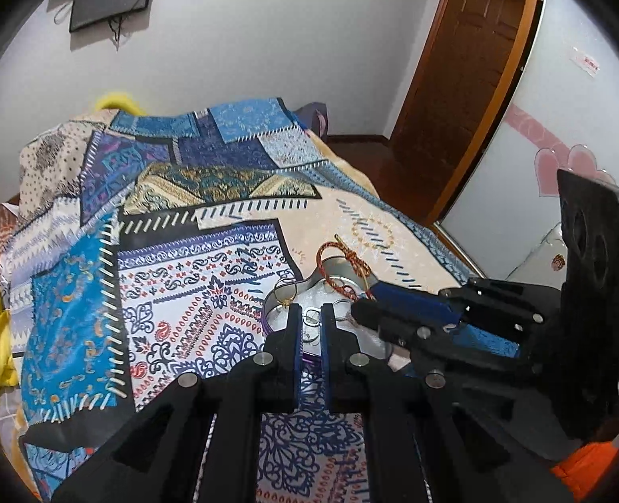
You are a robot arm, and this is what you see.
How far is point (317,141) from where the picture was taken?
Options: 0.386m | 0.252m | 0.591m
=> 0.591m
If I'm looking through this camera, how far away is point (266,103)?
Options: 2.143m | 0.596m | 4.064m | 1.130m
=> 0.596m
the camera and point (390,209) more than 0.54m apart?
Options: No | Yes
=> No
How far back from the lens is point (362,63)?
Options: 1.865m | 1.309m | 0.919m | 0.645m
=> 1.309m
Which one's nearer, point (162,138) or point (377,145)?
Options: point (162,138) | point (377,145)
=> point (162,138)
